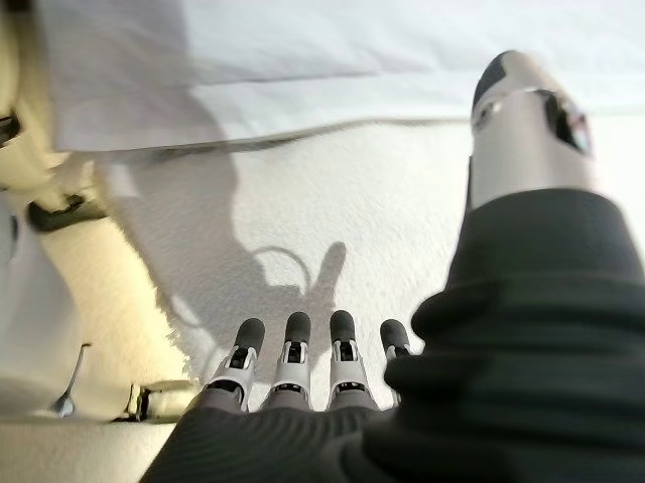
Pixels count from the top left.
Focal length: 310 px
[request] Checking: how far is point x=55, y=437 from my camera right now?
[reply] It's roughly 0.494 meters from the lens.
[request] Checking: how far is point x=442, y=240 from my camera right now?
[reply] It's roughly 0.252 meters from the lens.
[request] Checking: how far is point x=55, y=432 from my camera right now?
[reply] It's roughly 0.496 meters from the lens.
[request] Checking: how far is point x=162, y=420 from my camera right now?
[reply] It's roughly 0.527 meters from the lens.
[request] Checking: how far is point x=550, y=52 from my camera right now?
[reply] It's roughly 0.319 meters from the lens.
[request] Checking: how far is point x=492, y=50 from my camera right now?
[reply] It's roughly 0.312 meters from the lens.
